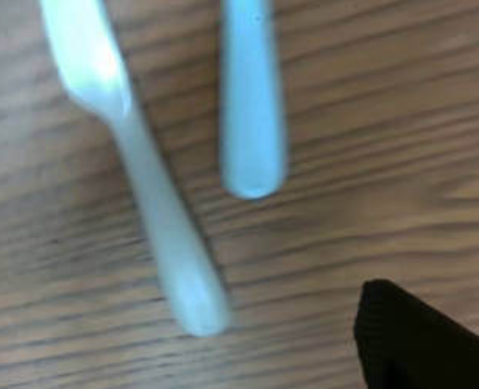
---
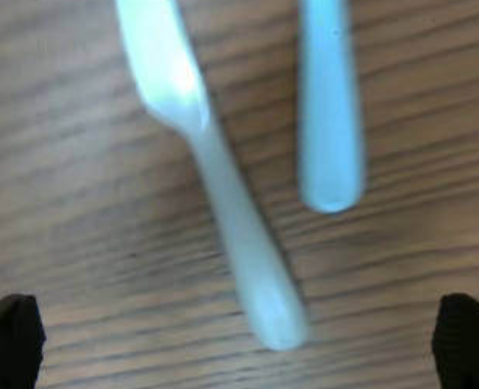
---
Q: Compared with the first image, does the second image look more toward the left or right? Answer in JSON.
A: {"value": "left"}
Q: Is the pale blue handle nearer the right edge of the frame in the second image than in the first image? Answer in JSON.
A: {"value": "yes"}
